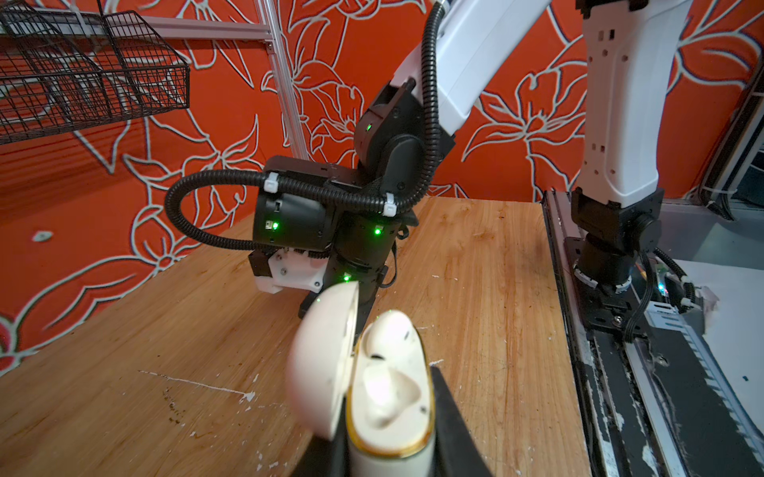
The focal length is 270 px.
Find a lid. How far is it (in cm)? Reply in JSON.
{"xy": [319, 361], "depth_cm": 6.7}
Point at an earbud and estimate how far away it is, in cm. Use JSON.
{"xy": [399, 330], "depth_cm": 7.8}
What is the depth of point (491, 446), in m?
0.248
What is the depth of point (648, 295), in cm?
32.7
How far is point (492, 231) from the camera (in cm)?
53.7
